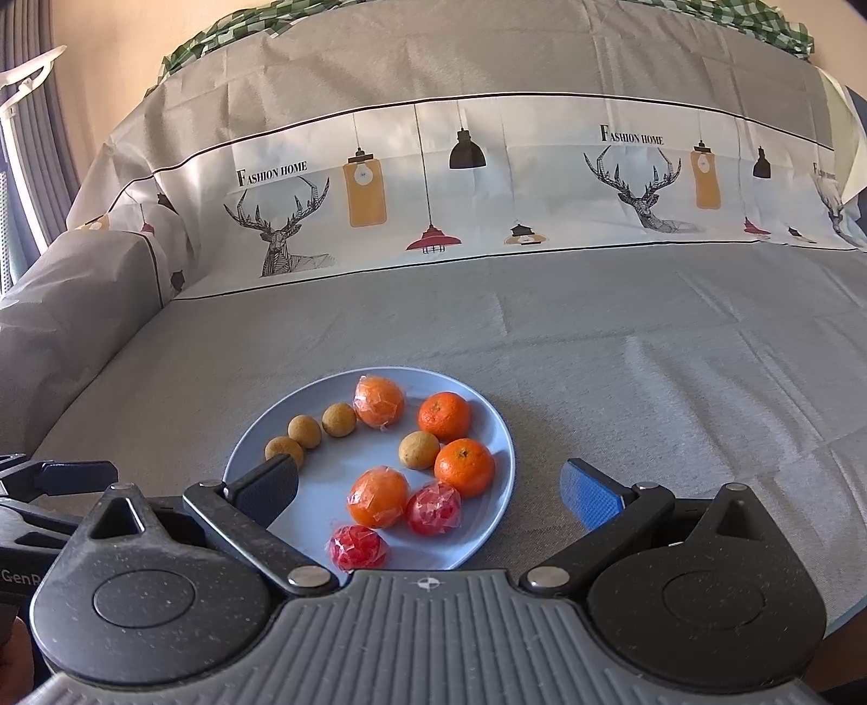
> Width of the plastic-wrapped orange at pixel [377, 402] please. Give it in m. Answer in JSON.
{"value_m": 0.037}
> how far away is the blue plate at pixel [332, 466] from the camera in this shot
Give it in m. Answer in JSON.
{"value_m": 0.284}
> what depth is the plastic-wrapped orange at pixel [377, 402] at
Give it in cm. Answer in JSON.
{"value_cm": 29.2}
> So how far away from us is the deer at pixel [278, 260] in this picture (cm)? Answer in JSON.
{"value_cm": 60.5}
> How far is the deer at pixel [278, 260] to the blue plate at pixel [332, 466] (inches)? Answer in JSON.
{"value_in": 17.1}
